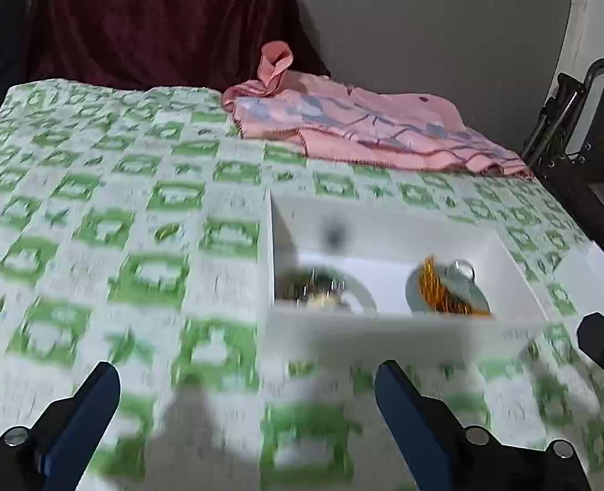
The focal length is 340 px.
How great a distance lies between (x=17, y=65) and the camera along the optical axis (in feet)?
1.332

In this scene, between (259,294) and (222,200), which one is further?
(222,200)

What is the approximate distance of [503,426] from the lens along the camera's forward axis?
0.163 meters

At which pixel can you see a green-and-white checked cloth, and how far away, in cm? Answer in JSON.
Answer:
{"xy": [113, 249], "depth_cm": 20.3}

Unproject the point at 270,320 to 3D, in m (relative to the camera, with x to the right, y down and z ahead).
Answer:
(-0.013, 0.033, 0.148)

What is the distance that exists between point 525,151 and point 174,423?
3.047 feet

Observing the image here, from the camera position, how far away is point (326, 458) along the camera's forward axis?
0.135 meters

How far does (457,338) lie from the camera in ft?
0.566

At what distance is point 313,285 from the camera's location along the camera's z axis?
210 millimetres

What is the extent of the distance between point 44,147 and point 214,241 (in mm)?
256

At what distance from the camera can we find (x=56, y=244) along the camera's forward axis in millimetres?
194

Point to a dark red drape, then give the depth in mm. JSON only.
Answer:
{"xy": [163, 8], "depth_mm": 413}

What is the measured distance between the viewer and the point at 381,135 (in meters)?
0.442

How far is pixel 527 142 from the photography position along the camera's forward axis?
719 mm

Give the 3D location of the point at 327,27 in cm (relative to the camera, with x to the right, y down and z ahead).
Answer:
(7.2, -47.1, 63.8)

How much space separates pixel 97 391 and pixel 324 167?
1.023 ft

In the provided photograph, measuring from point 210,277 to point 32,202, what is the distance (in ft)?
0.585

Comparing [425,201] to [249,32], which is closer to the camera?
[425,201]

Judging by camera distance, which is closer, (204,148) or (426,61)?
(204,148)
